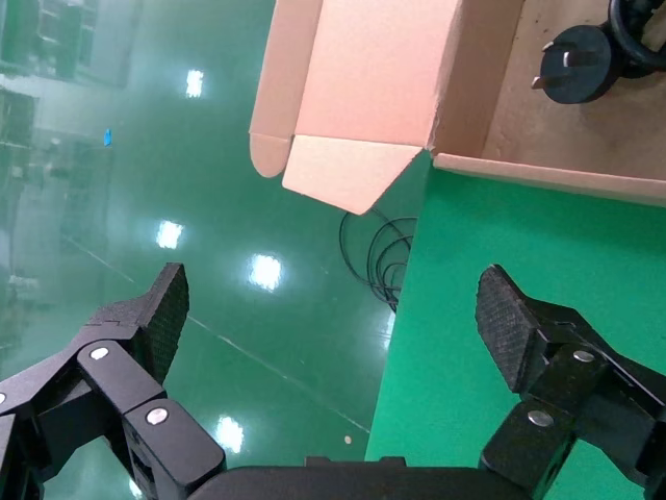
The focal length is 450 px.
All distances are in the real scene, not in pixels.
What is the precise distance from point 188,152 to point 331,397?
96.2 centimetres

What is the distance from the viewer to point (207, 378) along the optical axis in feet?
4.84

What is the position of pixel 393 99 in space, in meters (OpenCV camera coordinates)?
(0.041, -0.102, 0.312)

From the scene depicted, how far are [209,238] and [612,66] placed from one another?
136.6 centimetres

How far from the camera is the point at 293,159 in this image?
365 mm

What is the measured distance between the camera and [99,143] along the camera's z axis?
6.494 feet

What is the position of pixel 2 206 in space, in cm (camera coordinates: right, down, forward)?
(-217.5, -28.5, 282.9)

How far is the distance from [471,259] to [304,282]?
37.63 inches

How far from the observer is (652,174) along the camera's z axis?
226 mm

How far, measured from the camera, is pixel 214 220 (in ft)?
4.79

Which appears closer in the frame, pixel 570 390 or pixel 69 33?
pixel 570 390

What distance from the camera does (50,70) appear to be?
7.720ft

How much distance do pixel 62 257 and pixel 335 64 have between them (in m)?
2.32

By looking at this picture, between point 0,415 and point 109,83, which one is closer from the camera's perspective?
point 0,415

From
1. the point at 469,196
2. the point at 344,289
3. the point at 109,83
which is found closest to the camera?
the point at 469,196

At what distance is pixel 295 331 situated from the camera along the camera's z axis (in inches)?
48.67

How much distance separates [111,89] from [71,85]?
17.75 inches

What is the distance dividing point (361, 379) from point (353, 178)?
884mm

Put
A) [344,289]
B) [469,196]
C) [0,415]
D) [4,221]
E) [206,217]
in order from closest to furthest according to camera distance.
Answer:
[0,415] < [469,196] < [344,289] < [206,217] < [4,221]

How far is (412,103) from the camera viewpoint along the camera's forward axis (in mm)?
304

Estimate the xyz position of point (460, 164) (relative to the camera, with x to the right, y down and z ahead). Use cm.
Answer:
(6.4, -4.4, 23.5)

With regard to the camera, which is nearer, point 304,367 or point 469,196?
point 469,196

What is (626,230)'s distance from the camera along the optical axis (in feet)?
0.76
